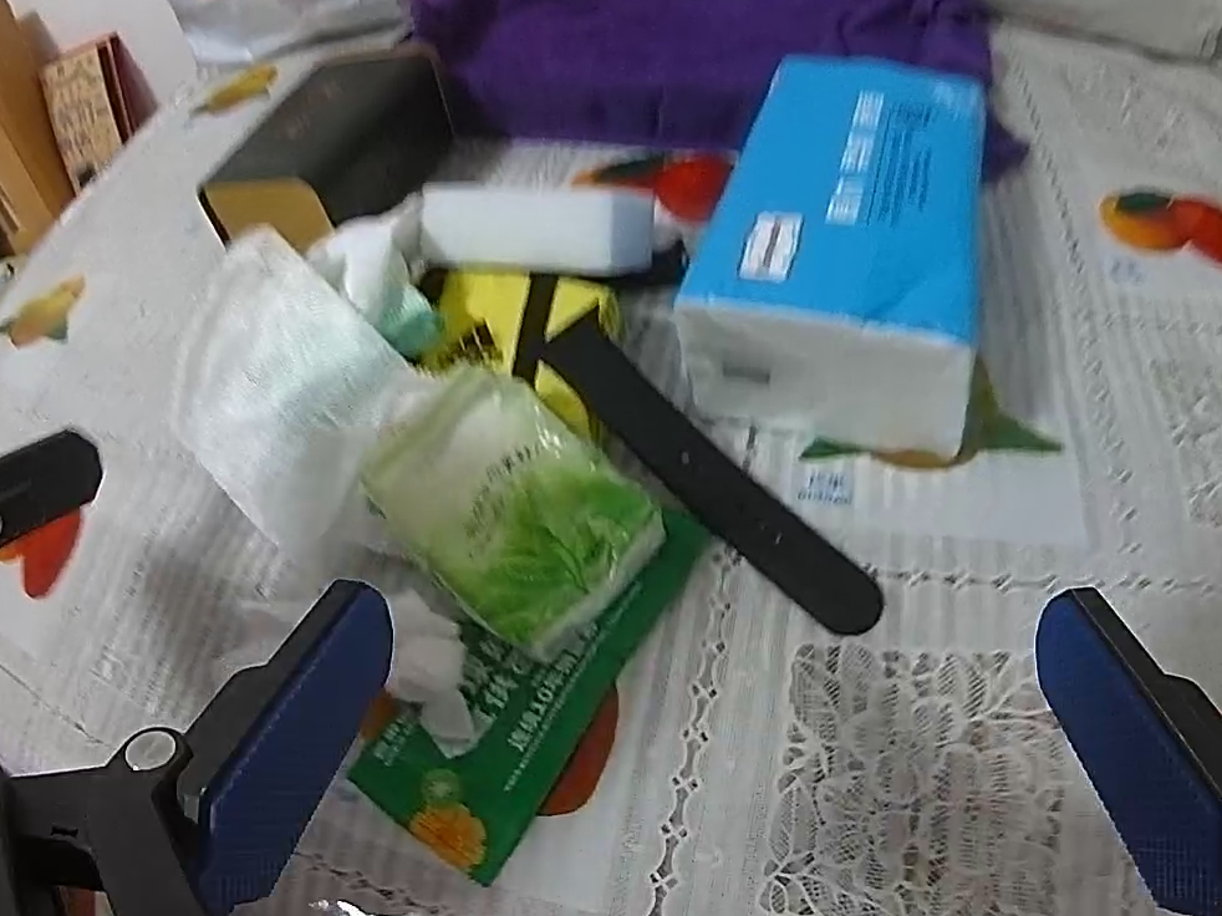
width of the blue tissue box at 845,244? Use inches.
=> 3.4
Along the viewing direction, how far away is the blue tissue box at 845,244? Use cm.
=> 22.4
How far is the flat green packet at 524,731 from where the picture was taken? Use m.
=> 0.186
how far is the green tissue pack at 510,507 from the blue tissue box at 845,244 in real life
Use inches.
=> 4.8
